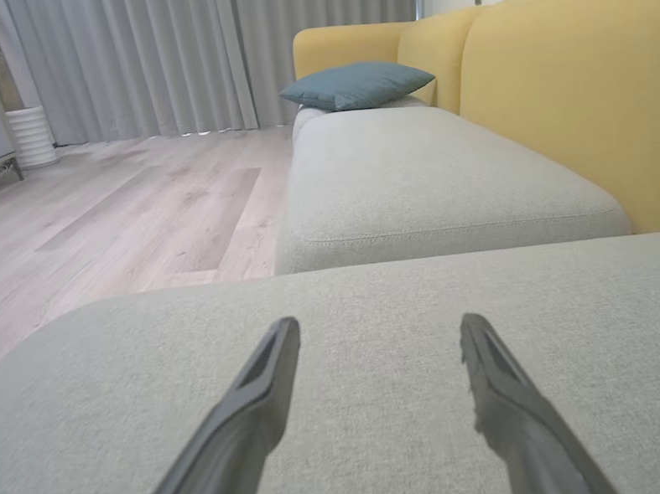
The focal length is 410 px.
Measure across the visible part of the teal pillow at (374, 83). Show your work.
True size ≈ 62.0 cm
Edge pixels: (284, 98), (430, 74)
Apparent size = √((430 - 284)² + (98 - 74)²) = 148 px
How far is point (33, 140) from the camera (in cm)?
257.4
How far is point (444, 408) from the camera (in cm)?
24.5
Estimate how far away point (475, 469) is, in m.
0.211
